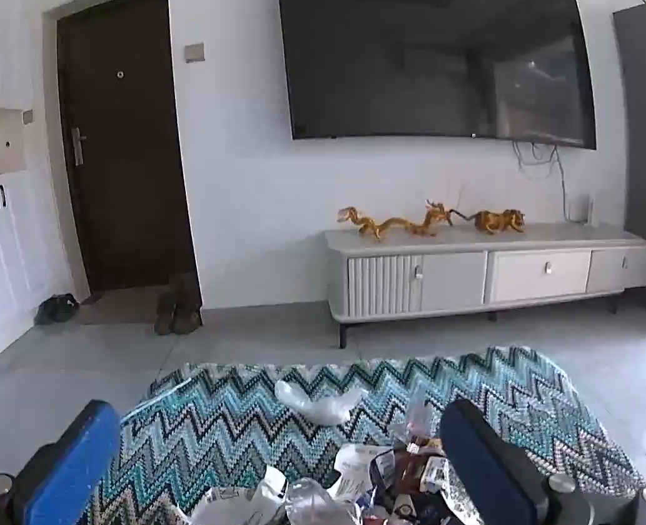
Would you say pixel (576, 462) or pixel (220, 2) is farther from the camera? Tell me briefly. -> It would be pixel (220, 2).
Measured from the camera, is pixel (334, 255) farther than pixel (277, 422)? (Y/N) -> Y
Quick one: pixel (406, 388) or pixel (523, 336), which is farther out from the camera? Tell me briefly. -> Pixel (523, 336), it's more distant.
